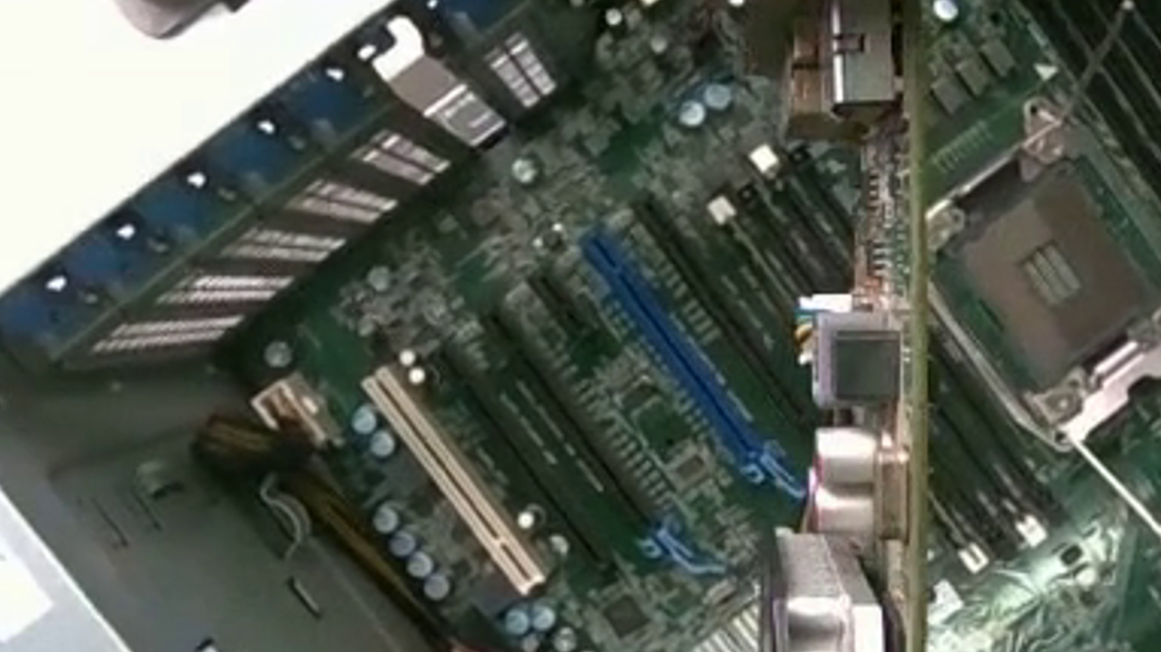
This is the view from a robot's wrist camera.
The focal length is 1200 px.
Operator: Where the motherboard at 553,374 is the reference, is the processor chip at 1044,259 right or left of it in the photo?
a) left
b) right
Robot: b
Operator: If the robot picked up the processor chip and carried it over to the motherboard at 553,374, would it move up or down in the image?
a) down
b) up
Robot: a
